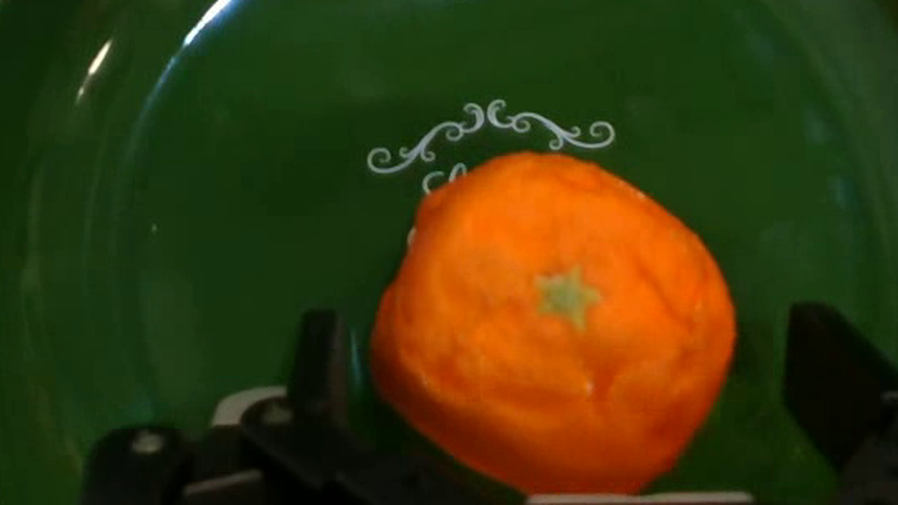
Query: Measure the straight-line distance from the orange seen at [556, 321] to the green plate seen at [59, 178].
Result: 11.1 cm.
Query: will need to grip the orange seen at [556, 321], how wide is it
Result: 5.7 cm.
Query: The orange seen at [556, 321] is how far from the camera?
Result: 16.5 cm.
